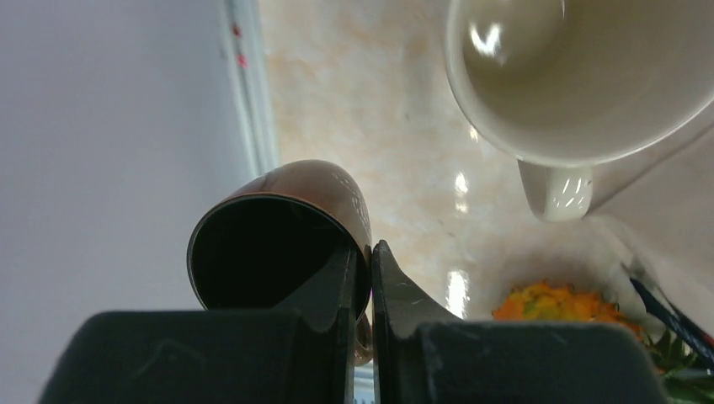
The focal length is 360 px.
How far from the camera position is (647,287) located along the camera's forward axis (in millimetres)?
281

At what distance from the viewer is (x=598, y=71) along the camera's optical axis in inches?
6.88

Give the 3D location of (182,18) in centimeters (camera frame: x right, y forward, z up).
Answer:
(-13.4, 26.7, 13.7)

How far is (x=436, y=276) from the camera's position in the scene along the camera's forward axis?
13.28 inches

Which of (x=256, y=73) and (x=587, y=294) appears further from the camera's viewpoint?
(x=256, y=73)

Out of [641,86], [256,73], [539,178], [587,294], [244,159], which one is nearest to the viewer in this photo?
[641,86]

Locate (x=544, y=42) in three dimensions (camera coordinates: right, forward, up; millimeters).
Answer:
(117, 233, 103)

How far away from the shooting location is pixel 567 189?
6.09 inches

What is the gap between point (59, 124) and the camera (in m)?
0.180

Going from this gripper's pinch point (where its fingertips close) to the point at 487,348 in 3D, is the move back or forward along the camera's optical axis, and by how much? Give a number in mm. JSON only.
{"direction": "back", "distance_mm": 109}

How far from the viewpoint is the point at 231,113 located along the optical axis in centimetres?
34.2

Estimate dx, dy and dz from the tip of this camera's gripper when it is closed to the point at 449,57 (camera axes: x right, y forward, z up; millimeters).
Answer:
(30, -22, 70)

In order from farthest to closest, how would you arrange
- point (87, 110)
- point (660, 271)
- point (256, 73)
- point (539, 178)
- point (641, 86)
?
1. point (256, 73)
2. point (660, 271)
3. point (87, 110)
4. point (539, 178)
5. point (641, 86)

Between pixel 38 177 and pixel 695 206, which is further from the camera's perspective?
pixel 695 206

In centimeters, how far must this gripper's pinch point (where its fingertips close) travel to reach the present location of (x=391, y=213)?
16.9

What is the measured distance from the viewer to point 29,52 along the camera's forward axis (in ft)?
0.541

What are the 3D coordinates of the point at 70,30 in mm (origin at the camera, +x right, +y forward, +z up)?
(-149, 183, 87)

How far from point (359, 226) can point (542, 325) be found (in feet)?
0.344

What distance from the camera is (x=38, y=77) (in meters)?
0.169

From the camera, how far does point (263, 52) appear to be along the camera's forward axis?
0.274 meters

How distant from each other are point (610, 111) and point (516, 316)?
182 mm

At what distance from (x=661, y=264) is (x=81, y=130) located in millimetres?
340

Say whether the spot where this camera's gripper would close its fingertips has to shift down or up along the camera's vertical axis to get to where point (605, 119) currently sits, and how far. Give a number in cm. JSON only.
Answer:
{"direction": "up", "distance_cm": 5.2}

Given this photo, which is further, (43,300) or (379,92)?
(379,92)

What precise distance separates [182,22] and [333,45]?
0.377 feet

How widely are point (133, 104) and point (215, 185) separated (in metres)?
0.105

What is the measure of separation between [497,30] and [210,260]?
220 mm
